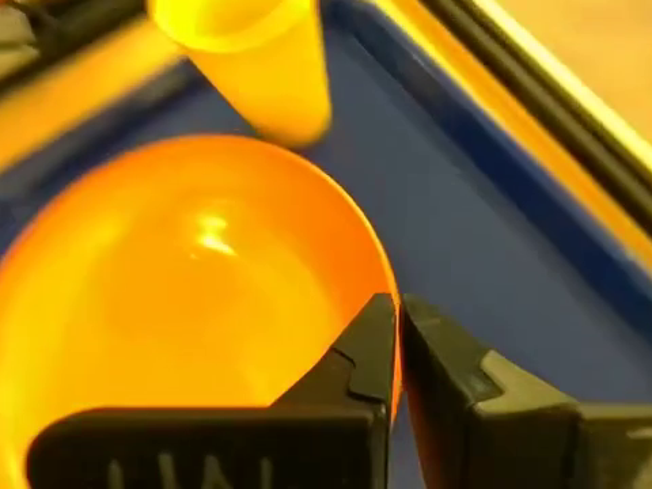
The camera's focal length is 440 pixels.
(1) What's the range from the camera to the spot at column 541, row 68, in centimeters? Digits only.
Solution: 30.4
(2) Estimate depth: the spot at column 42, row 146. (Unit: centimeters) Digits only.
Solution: 33.8
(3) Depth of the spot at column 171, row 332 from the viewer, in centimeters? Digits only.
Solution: 19.2
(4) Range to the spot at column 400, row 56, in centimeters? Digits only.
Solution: 32.0
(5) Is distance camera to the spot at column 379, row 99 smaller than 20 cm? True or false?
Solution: False
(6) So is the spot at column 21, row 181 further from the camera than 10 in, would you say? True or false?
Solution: True
